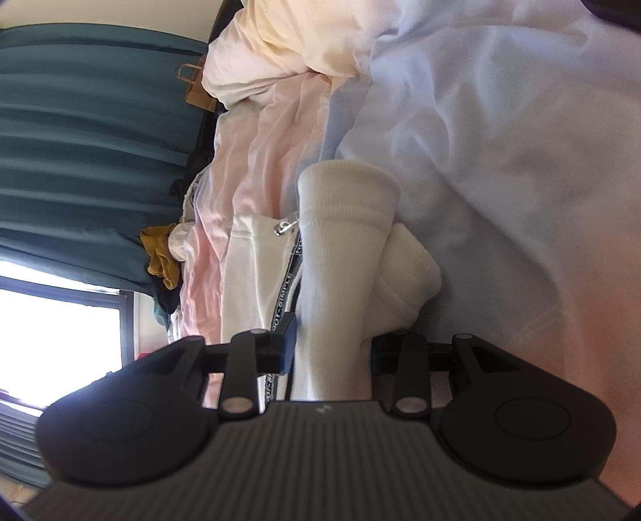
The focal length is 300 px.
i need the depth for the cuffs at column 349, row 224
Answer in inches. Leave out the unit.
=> 4.2
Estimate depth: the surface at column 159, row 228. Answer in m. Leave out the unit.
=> 1.159
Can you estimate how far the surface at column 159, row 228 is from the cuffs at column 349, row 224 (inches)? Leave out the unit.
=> 50.5
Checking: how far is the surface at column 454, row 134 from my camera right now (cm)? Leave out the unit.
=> 12.7
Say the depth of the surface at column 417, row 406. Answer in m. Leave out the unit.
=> 0.056
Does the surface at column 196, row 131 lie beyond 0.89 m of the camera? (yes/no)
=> yes
